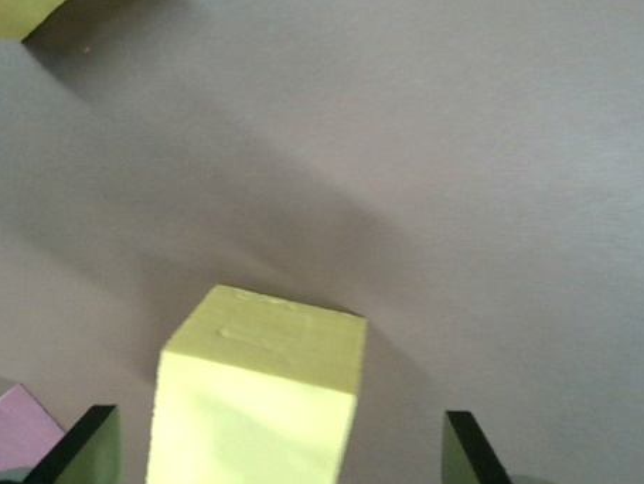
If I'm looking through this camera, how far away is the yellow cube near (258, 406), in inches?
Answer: around 6.9 in
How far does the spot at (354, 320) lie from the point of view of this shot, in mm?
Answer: around 220 mm
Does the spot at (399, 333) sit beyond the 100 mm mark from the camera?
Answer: yep
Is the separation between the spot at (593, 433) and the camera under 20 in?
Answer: yep
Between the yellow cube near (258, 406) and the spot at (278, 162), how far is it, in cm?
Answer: around 9.1 cm
